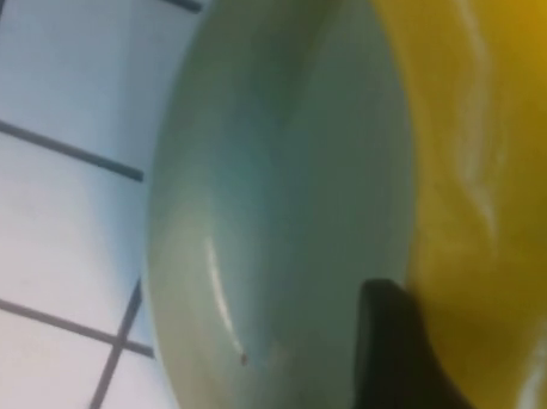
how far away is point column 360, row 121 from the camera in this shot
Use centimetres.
About 16.9 centimetres from the camera.

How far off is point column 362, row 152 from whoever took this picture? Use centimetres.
Looks like 17.1 centimetres.

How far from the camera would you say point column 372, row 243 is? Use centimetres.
Point column 372, row 243 sits about 17.5 centimetres away.

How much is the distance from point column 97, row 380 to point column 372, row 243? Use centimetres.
It comes to 7.5 centimetres.

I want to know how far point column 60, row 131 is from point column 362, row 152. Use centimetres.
roughly 7.0 centimetres

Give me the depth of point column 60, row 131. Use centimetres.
It's 16.4 centimetres away.

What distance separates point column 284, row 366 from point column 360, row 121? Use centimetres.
Best guess: 6.2 centimetres.

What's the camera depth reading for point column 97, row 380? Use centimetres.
Around 17.6 centimetres.

